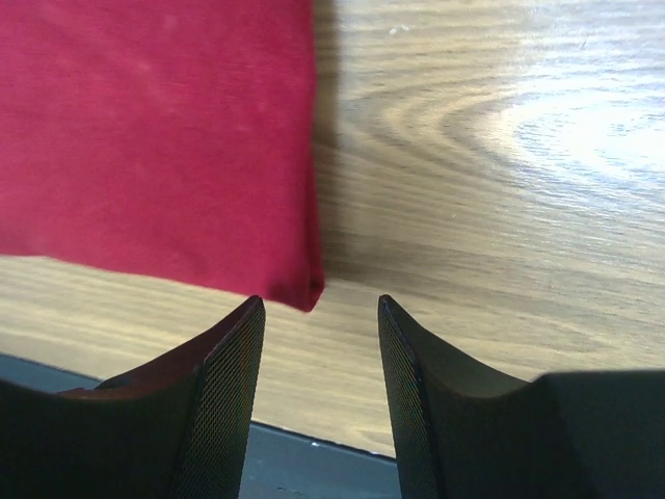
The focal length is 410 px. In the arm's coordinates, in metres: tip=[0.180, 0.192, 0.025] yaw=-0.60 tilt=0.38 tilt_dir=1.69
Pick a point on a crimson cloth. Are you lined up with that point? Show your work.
Crimson cloth: at (156, 119)
Spot straight below the gripper: (328, 282)
Error right in the image: about -0.056 m
Error up in the image: about 0.062 m
Image right, in the arm's axes = (cos(yaw), sin(yaw)) = (cos(-0.60), sin(-0.60)) = (0.825, -0.565)
Image up, in the arm's axes = (-sin(yaw), cos(yaw)) = (0.565, 0.825)
Move = error right * image right + error up * image up = -0.056 * (0.825, -0.565) + 0.062 * (0.565, 0.825) = (-0.011, 0.083) m
Goal = tip + move = (0.180, 0.192) + (-0.011, 0.083) = (0.169, 0.275) m
Length of the move = sqrt((-0.011)^2 + 0.083^2) = 0.084 m
Lined up (within 0.02 m)? 0.084 >= 0.02, so no
